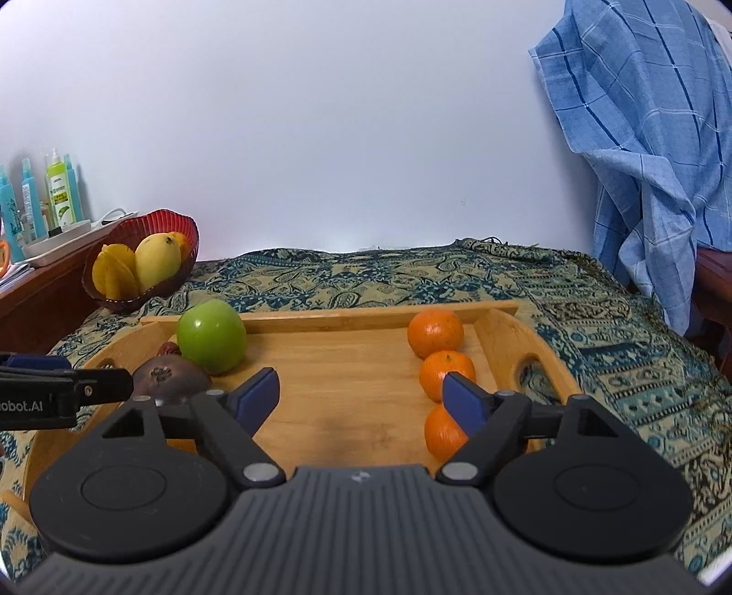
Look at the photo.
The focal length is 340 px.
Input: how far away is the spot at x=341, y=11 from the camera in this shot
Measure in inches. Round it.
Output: It's about 19 inches away.
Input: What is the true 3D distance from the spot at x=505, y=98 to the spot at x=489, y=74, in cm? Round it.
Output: Just about 5 centimeters.
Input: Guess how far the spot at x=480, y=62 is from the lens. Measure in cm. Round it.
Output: Roughly 50 centimeters from the viewpoint.
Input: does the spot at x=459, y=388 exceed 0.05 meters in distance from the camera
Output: Yes.
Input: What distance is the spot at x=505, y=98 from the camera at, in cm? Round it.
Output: Roughly 53 centimeters.
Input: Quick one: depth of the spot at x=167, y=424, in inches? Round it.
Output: Approximately 3 inches.
